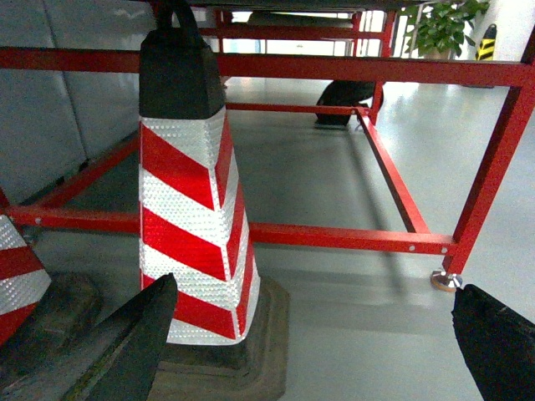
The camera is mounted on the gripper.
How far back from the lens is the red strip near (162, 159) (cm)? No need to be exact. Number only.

48

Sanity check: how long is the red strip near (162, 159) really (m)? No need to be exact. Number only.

0.12

